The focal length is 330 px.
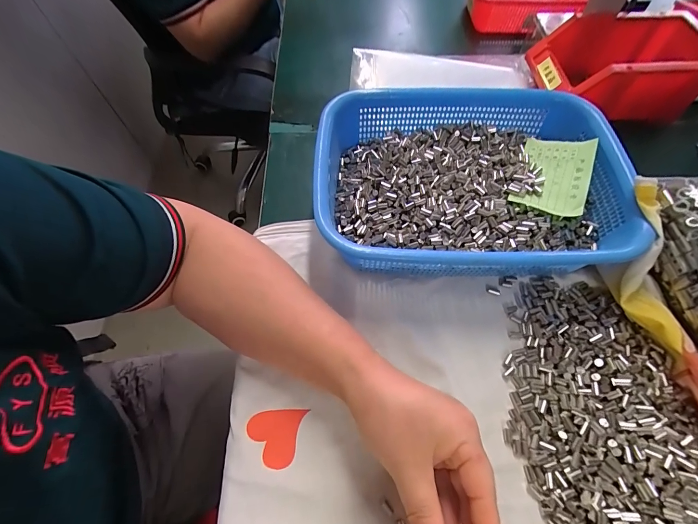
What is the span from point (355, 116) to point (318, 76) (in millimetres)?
195

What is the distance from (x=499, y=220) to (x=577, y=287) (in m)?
0.101

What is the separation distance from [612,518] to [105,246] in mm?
383

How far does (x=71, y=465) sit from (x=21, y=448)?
4.5cm

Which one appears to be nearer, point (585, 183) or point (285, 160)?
point (585, 183)

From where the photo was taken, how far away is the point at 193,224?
0.277 meters

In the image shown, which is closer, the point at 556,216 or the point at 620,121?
the point at 556,216

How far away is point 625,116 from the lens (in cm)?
40.4

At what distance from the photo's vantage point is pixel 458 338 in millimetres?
304

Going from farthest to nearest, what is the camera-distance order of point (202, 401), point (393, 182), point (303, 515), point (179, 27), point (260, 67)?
point (260, 67), point (179, 27), point (202, 401), point (393, 182), point (303, 515)

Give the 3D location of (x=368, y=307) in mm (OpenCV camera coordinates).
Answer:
(18, 42, 312)

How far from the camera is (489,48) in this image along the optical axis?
0.537 meters

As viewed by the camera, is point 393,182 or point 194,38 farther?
point 194,38

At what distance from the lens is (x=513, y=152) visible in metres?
0.361

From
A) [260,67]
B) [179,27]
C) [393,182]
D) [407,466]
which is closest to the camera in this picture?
[407,466]

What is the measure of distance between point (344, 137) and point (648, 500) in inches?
15.37

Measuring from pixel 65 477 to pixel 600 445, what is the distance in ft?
1.181

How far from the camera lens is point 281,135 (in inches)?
16.99

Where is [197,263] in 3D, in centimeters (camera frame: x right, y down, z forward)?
(-12.2, 0.1, 26.7)

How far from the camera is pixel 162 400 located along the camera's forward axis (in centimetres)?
39.4

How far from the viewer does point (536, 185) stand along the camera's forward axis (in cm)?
33.2

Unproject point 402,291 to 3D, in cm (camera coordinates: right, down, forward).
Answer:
(5.1, 2.8, 32.1)

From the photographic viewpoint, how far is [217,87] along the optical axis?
32.52 inches
